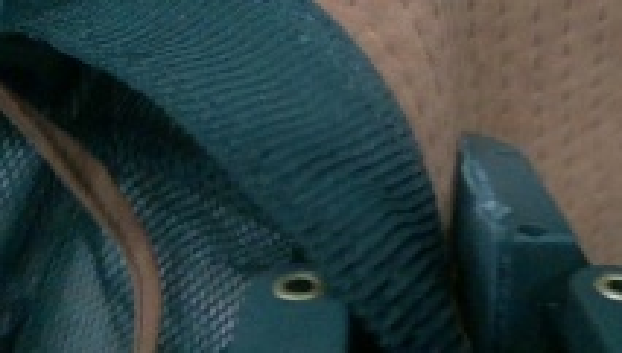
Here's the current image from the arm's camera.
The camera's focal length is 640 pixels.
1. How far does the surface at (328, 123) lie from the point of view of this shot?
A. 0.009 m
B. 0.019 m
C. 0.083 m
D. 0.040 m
C
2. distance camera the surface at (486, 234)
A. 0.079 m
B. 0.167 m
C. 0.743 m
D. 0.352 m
A
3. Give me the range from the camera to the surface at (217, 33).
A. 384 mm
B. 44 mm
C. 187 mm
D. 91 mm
D
